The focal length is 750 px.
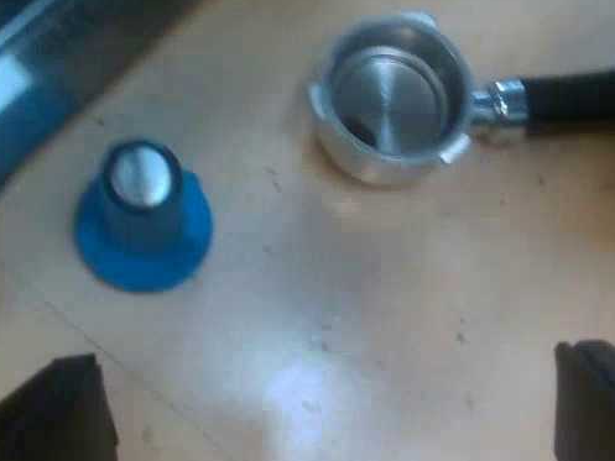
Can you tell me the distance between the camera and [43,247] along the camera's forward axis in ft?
0.931

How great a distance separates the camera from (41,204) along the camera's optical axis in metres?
0.287

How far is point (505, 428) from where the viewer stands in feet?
0.992

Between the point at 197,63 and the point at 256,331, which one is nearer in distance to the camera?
the point at 256,331

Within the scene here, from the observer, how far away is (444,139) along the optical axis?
0.949 feet

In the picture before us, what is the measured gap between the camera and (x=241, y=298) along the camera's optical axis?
294mm

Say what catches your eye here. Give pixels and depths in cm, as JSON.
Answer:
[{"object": "metal holder", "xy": [391, 98], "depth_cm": 30.5}, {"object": "blue tamper", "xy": [144, 216], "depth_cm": 22.6}, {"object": "espresso machine", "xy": [17, 27], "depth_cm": 24.4}, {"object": "light wooden counter", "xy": [426, 274], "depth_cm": 31.2}]

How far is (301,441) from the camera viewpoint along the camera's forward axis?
28.5 cm

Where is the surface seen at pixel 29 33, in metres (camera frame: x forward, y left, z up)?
(0.245, 0.090, 0.064)

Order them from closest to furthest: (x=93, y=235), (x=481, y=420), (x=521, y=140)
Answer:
1. (x=93, y=235)
2. (x=481, y=420)
3. (x=521, y=140)

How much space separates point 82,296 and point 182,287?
0.037 meters

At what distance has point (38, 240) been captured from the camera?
0.284m

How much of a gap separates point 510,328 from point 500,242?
0.120 ft

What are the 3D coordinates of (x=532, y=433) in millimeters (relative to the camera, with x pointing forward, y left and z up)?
(304, -91, -82)

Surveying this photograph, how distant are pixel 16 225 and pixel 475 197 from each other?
0.613ft

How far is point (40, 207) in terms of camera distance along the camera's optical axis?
0.287 m

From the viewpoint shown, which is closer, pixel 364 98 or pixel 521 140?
pixel 364 98

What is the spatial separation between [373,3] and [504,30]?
6.3cm
